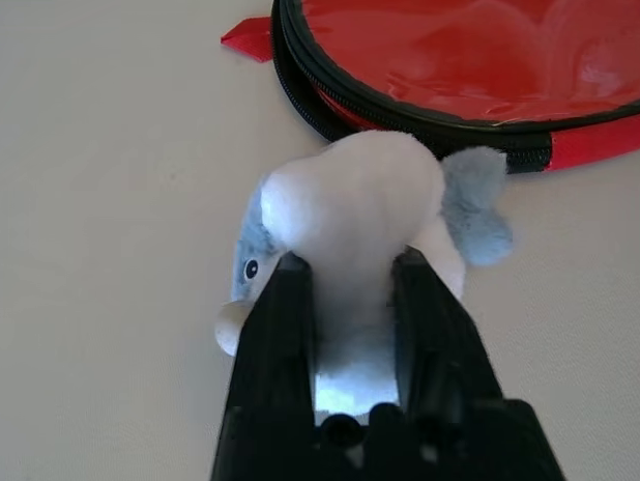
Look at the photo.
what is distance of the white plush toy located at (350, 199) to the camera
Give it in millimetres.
109
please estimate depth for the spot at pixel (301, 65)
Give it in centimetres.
17.6
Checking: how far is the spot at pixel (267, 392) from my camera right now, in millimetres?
71
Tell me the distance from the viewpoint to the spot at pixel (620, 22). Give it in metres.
0.167
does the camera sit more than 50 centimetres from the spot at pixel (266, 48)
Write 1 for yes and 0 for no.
0
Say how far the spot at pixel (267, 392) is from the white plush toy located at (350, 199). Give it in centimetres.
5.6
